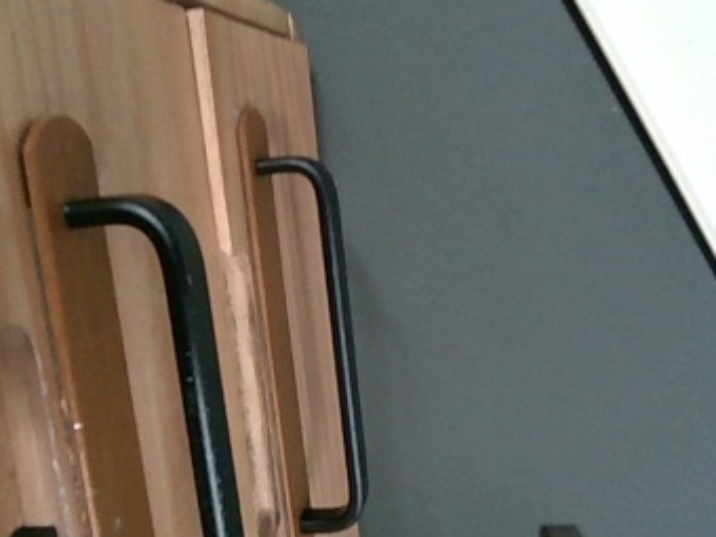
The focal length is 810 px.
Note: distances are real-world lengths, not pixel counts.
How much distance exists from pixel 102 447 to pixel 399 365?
0.294 metres

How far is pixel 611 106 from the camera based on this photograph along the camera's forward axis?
43.7 cm

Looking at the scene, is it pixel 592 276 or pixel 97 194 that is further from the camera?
pixel 592 276

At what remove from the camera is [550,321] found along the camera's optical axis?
1.526ft

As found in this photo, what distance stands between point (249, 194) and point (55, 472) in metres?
0.162

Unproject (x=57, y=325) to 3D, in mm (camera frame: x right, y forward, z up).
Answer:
(-73, 196, -14)

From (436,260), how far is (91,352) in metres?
0.289

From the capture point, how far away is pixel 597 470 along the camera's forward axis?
0.476 metres

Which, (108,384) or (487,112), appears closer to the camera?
(108,384)

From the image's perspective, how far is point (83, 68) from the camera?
0.222 metres

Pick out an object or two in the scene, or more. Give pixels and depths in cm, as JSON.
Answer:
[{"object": "black bar handle", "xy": [196, 451], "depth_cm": 20.5}]

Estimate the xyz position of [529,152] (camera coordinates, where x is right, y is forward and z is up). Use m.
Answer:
(0.095, 0.450, 0.064)

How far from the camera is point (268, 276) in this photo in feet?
1.137

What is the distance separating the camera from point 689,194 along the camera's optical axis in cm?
43.4

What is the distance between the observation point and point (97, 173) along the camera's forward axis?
0.225m

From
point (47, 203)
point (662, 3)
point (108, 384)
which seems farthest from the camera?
point (662, 3)

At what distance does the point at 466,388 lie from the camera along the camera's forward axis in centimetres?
48.3

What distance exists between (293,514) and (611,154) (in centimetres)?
25.2
